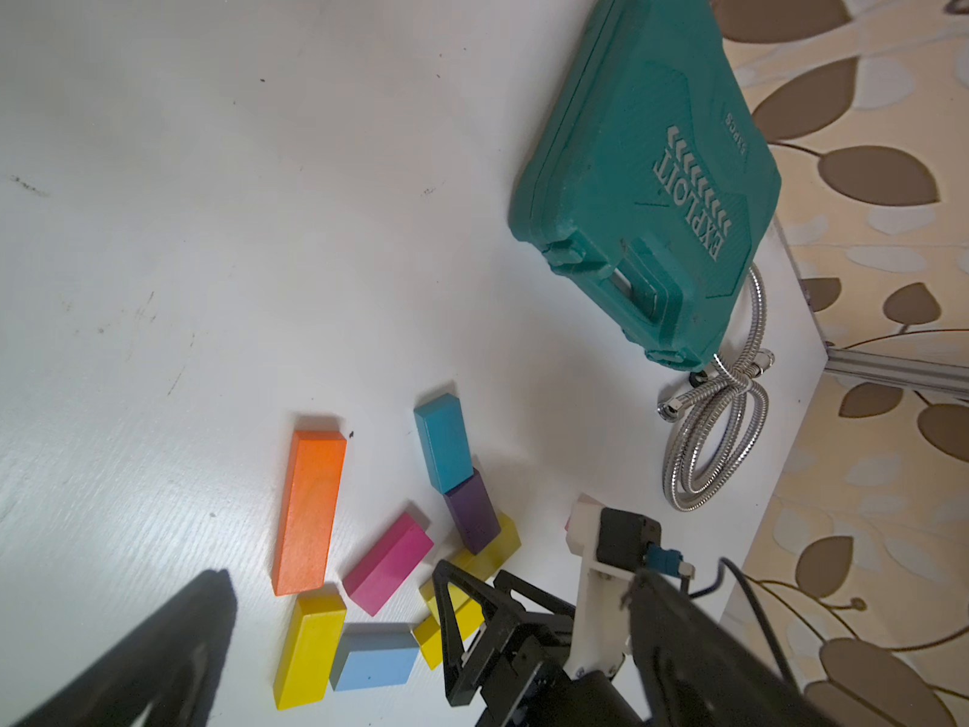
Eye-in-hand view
the orange block at pixel (317, 448) side relative to gripper (left/right): Left.
jaw tips to the pink block at pixel (402, 549) forward along the gripper's pointing direction: 13.0 centimetres.
the small light blue block at pixel (438, 417) sideways correction: Right: 0.5 centimetres.
the purple block at pixel (475, 516) from gripper fingertips: 22.3 centimetres.
